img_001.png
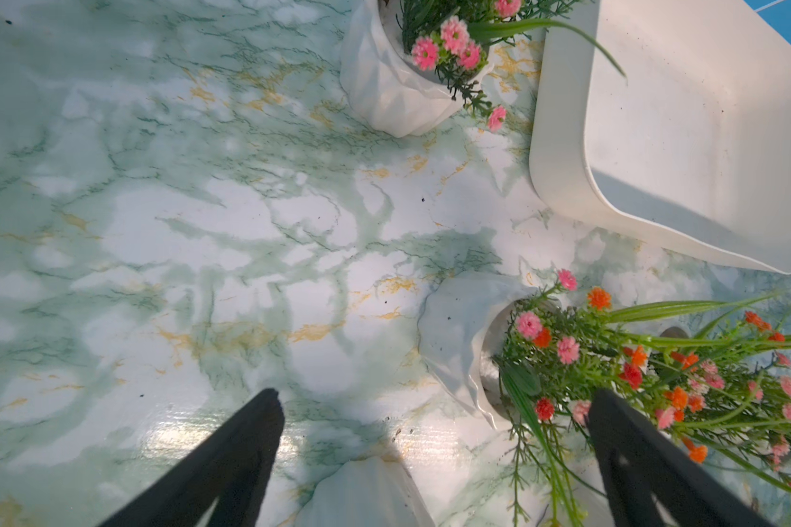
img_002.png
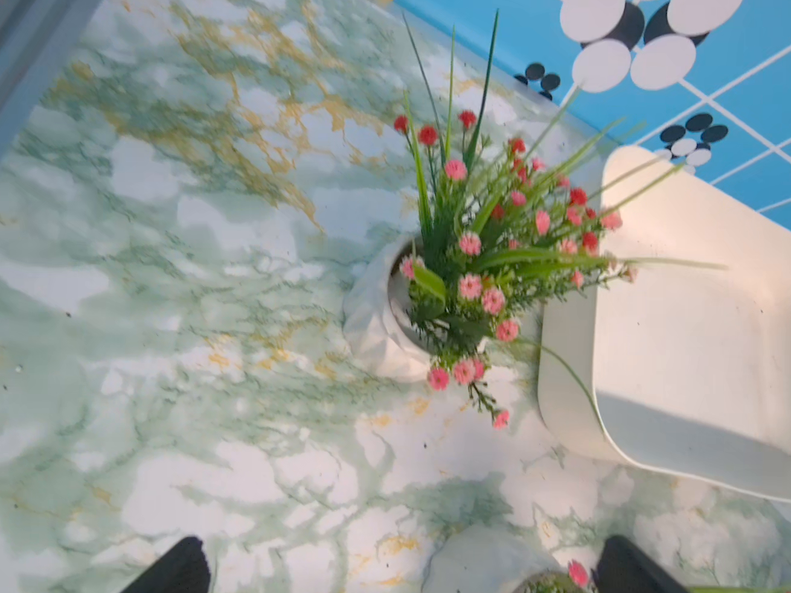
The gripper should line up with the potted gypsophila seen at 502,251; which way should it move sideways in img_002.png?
Right.
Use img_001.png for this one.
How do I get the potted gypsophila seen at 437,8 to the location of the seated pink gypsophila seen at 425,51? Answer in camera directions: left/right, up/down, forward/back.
Left: 0.2 inches / down: 1.3 inches / back: 1.1 inches.
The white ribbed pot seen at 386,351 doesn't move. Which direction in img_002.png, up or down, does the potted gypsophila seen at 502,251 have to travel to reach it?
Down.
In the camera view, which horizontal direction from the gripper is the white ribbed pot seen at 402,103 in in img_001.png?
Left.
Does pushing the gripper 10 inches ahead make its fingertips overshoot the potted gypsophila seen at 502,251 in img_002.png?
Yep.
